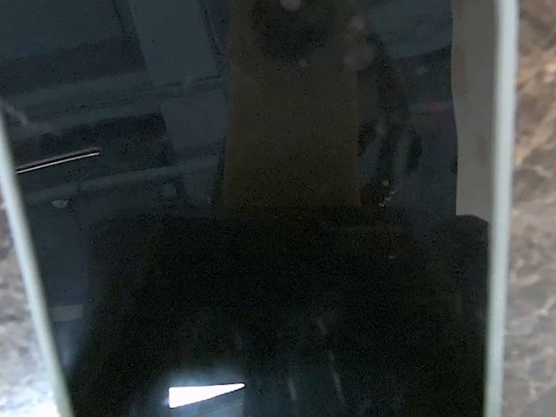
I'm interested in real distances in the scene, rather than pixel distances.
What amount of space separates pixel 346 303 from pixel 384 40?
0.037 meters

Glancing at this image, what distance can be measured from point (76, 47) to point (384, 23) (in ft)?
0.136

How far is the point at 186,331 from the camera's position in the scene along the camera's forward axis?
0.261 ft

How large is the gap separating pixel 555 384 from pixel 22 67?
10.5 centimetres

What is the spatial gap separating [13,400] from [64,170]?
0.167 feet

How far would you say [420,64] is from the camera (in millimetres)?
66

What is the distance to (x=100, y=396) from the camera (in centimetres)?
8.3

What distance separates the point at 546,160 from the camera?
8.2cm

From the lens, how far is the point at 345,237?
2.91 inches

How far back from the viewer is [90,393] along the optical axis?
83 mm

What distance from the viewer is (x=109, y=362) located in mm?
81

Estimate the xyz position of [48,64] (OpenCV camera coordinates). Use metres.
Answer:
(-0.031, -0.019, 0.067)

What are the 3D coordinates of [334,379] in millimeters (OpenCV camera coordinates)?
(9, 25, 81)

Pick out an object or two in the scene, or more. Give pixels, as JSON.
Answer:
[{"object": "pale-rimmed phone", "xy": [245, 119]}]

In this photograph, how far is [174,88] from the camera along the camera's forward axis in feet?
0.223
